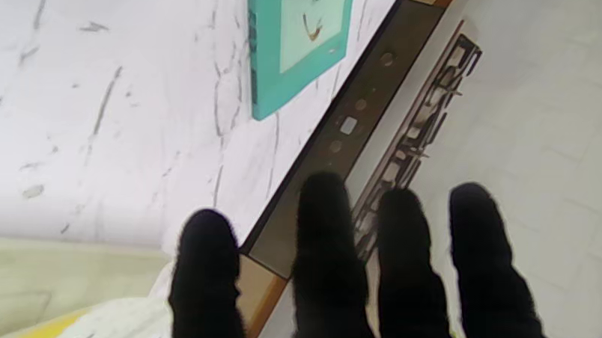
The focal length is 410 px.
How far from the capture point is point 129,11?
0.759ft

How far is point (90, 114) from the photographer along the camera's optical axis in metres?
0.24

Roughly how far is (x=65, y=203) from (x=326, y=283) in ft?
0.66

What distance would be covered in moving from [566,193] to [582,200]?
27mm

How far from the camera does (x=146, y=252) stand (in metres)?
0.34

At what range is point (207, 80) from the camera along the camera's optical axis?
31.3 centimetres

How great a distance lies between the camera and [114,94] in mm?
245

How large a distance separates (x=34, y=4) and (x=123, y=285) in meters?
0.21

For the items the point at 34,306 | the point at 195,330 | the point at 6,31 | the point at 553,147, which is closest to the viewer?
the point at 195,330

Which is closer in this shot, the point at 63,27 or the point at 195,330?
the point at 195,330

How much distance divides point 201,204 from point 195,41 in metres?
0.15

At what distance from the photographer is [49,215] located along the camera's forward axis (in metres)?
0.24

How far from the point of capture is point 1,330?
0.23 meters

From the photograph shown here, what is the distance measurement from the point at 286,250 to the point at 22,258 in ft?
1.25

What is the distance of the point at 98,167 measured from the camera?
0.844 ft

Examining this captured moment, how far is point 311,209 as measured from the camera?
0.376ft

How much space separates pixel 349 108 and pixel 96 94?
47.2 centimetres

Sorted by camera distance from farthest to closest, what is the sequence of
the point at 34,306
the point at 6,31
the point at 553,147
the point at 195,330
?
the point at 553,147 → the point at 34,306 → the point at 6,31 → the point at 195,330

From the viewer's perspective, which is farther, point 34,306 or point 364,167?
point 364,167

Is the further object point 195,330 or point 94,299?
point 94,299

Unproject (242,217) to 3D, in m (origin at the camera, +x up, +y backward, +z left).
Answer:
(-0.057, -0.478, 0.065)

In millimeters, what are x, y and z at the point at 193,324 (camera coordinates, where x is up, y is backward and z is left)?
(-35, -94, 24)

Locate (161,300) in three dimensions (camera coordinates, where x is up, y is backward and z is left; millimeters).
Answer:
(-122, -389, 127)
